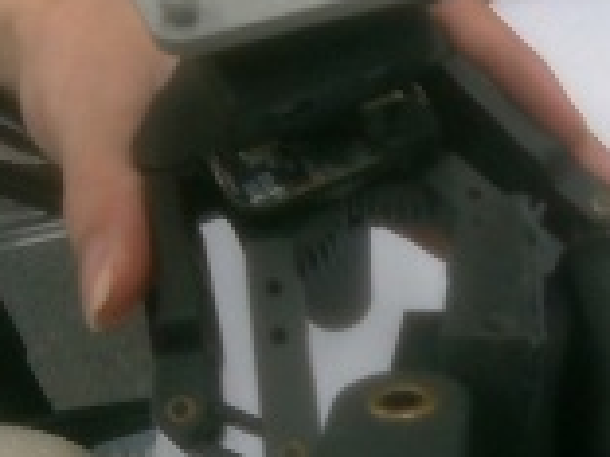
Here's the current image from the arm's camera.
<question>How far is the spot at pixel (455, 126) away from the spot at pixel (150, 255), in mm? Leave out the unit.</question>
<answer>71</answer>
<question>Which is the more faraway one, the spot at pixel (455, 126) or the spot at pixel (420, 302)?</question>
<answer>spot at pixel (420, 302)</answer>
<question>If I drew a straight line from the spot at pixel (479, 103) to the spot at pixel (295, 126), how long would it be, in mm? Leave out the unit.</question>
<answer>41</answer>
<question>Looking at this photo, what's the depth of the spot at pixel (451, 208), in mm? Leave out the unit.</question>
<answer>188</answer>
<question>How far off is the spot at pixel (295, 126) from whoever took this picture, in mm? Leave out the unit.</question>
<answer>186</answer>
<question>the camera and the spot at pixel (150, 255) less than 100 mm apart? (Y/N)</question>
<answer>N</answer>
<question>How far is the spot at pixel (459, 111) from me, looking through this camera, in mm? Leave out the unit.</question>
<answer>192</answer>
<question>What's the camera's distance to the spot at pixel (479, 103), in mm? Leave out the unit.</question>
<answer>189</answer>
